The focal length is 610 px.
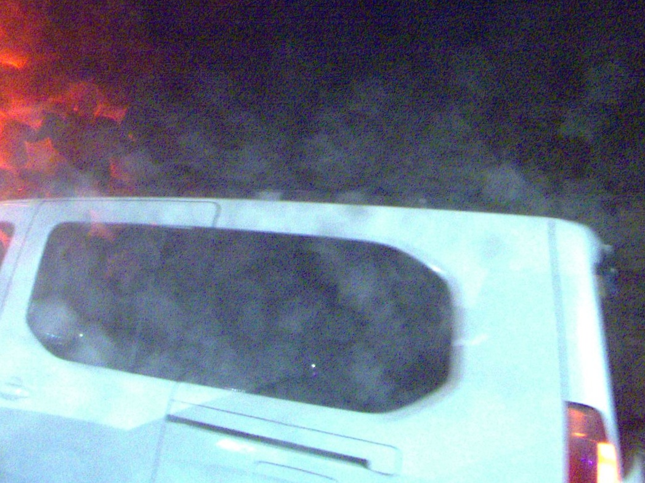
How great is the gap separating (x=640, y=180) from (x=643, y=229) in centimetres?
367

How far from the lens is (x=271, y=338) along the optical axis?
2.09 meters

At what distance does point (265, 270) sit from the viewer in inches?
75.2

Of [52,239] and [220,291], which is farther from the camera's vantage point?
[52,239]

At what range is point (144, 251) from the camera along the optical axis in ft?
6.94

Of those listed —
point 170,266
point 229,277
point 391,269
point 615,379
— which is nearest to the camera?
point 615,379

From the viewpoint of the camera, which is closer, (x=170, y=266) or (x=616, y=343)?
(x=616, y=343)

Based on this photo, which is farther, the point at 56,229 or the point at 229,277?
the point at 56,229

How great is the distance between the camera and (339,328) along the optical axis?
1.71 meters

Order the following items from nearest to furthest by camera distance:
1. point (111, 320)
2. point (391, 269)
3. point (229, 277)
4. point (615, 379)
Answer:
point (615, 379)
point (391, 269)
point (229, 277)
point (111, 320)

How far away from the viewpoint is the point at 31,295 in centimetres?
228

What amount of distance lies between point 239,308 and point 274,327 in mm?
126

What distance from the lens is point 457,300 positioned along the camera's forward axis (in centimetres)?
153

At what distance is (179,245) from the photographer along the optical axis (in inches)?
81.2

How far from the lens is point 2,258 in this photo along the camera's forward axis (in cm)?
247

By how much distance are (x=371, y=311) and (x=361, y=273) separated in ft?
0.35

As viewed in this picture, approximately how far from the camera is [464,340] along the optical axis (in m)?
1.54

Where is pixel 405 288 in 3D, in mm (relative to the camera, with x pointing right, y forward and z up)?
(225, 1696, -127)

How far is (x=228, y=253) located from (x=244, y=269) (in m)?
0.07

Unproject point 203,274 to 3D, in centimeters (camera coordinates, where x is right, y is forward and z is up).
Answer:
(-39, 194, -11)

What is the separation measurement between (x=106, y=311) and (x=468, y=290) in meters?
1.32

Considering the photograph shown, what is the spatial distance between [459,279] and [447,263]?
55mm

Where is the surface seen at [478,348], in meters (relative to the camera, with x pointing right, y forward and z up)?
(0.36, 1.45, -0.24)
